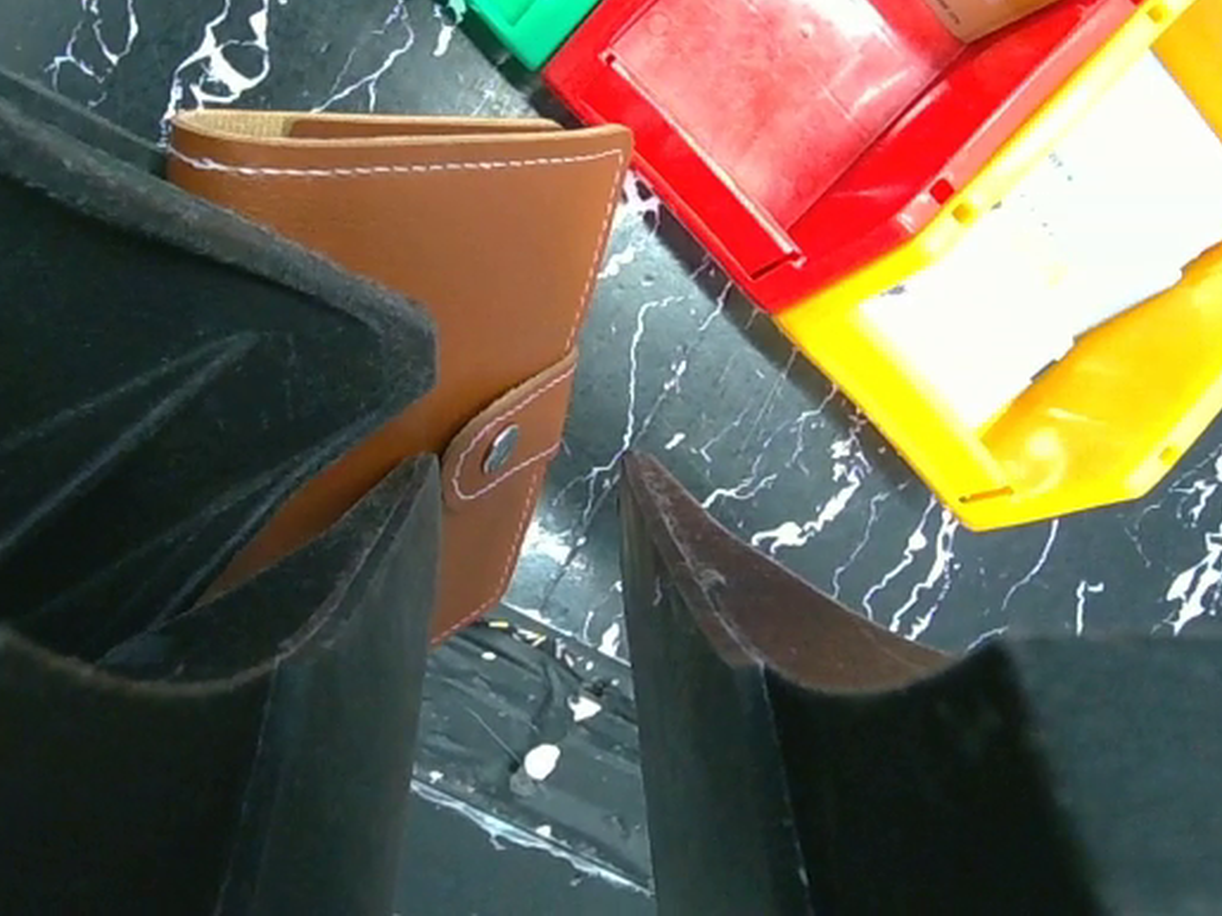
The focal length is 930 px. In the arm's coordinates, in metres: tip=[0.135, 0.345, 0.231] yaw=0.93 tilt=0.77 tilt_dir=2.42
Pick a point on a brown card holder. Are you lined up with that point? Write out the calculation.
Brown card holder: pixel (480, 217)
Going straight down, the gripper lands at: (521, 460)
Gap right in the image ≈ -0.008 m
Gap up in the image ≈ 0.040 m
Image right, in the arm's axes = (cos(yaw), sin(yaw)) = (cos(0.93), sin(0.93)) = (0.598, 0.802)
Image up, in the arm's axes = (-sin(yaw), cos(yaw)) = (-0.802, 0.598)
Move = gap right · image right + gap up · image up = -0.008 · (0.598, 0.802) + 0.040 · (-0.802, 0.598) = (-0.037, 0.018) m
Goal = tip + move = (0.135, 0.345) + (-0.037, 0.018) = (0.098, 0.363) m
Distance to move = √((-0.037)² + 0.018²) = 0.041 m
Lined up (within 0.02 m)? 0.041 ≥ 0.02, so no
